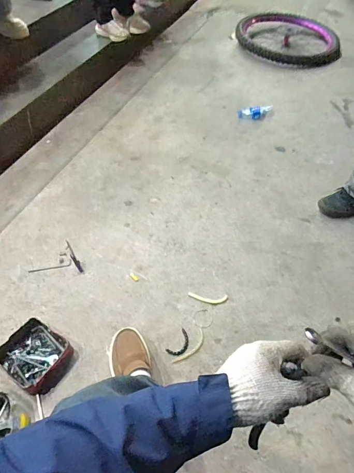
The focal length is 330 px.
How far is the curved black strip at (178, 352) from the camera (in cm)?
96.2
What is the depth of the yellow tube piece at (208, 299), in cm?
105.2
